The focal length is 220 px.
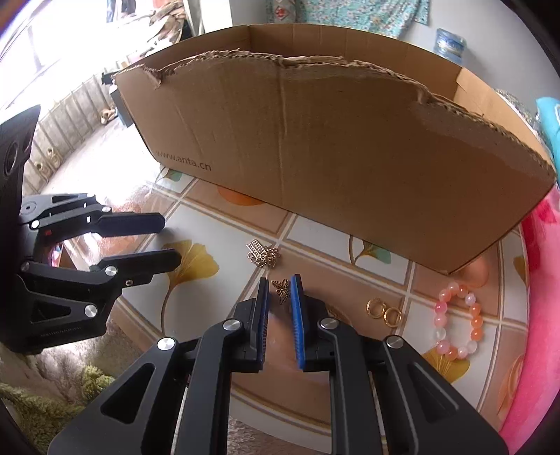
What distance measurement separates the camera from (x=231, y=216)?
0.16m

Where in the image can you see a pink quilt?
[539,314]

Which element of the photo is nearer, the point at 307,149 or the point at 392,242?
the point at 307,149

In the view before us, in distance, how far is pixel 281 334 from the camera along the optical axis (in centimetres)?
11.4

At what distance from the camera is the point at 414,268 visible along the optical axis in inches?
5.02

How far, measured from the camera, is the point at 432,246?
4.25 inches

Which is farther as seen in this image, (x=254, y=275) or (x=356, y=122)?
(x=254, y=275)

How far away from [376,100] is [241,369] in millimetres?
110

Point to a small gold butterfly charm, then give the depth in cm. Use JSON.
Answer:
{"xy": [281, 288], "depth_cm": 12.9}

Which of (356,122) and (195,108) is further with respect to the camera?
(195,108)

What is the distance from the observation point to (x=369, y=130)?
75 mm

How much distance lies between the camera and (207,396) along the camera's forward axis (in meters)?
0.04

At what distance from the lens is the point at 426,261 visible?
122 mm

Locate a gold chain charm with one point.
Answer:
(261, 252)

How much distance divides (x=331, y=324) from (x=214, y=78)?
0.406ft

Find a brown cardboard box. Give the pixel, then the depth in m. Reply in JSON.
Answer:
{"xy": [331, 140], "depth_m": 0.089}

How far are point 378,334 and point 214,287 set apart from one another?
0.351ft

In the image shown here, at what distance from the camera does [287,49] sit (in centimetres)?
22.0

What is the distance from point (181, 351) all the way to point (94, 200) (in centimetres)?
14.1

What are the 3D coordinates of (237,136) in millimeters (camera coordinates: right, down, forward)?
(-23, -55, 115)

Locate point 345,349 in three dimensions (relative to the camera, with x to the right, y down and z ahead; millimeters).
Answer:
(24, 41, 64)
